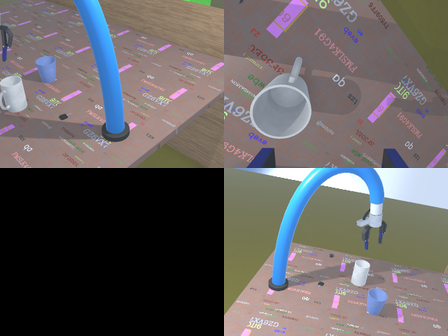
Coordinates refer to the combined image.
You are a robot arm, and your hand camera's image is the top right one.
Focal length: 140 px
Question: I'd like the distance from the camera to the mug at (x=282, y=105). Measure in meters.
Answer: around 0.279 meters

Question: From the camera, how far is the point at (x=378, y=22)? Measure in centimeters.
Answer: around 29.7 centimeters

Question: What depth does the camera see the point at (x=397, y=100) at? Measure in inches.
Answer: around 13.9 inches

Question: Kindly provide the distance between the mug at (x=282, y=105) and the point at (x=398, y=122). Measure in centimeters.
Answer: around 29.7 centimeters

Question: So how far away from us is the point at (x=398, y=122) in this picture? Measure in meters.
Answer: around 0.368 meters

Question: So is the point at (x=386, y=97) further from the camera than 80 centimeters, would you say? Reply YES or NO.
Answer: NO

